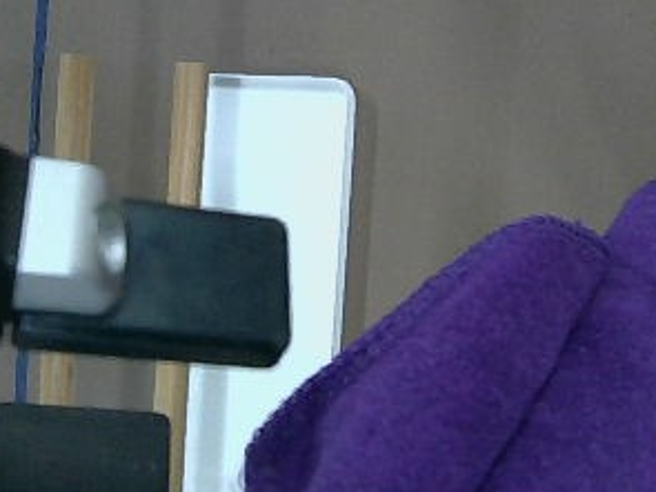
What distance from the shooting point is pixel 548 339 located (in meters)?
0.20

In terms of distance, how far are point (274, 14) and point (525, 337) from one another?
37.6 cm

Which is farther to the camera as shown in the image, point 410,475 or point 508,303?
point 508,303

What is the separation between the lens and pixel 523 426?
19.4 cm

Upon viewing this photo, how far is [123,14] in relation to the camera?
59.9cm

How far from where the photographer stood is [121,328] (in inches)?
5.86

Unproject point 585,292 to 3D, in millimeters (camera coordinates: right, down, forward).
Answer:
(54, 10, 218)

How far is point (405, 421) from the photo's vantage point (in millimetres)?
178

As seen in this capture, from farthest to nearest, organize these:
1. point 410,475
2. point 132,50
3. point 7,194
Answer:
1. point 132,50
2. point 410,475
3. point 7,194

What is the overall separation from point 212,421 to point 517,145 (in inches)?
9.15

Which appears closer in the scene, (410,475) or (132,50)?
(410,475)

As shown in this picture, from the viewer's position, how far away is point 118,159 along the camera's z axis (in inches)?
23.99

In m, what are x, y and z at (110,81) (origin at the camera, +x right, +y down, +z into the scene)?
(-0.131, -0.099, 0.608)

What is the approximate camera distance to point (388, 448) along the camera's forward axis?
173 millimetres

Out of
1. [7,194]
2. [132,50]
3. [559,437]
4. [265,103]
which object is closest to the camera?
[7,194]

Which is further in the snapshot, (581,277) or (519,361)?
(581,277)

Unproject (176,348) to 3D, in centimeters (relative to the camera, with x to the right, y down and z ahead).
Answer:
(-2.2, 1.5, 15.2)

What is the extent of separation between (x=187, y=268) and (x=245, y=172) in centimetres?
40.6

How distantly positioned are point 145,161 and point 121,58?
0.06m

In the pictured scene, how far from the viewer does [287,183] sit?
54.3 centimetres

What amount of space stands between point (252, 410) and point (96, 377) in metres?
0.12

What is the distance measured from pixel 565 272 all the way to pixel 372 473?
7.1cm

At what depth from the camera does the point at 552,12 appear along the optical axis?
18.31 inches
